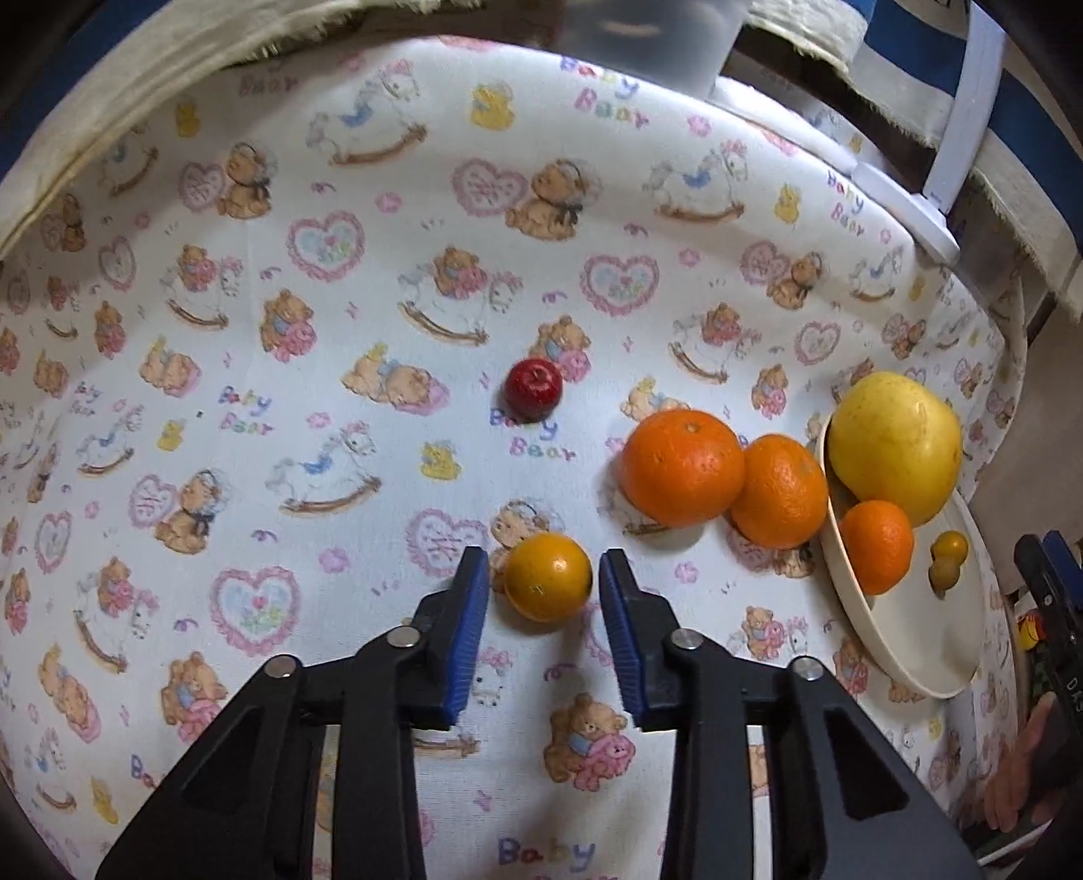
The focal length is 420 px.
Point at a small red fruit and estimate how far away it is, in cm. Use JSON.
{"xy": [532, 388], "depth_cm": 17.3}
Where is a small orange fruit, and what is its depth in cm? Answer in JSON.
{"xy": [549, 577], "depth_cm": 11.7}
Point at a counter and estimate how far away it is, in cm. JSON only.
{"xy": [204, 325], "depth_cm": 15.1}
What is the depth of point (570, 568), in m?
0.120
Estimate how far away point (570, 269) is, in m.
0.168
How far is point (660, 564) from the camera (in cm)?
15.4
